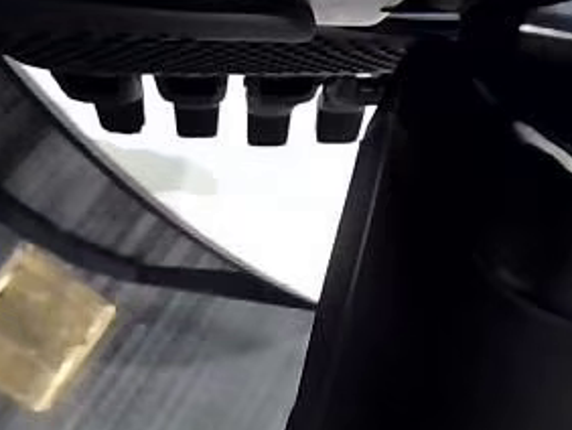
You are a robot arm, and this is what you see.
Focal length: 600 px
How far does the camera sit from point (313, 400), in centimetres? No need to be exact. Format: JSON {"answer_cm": 7}
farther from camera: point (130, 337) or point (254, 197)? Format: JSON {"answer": "point (130, 337)"}
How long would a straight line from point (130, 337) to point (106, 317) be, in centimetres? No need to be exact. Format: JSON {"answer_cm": 4}
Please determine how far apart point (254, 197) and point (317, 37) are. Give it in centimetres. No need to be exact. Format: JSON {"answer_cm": 25}
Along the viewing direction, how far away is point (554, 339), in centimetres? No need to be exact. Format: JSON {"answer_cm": 5}
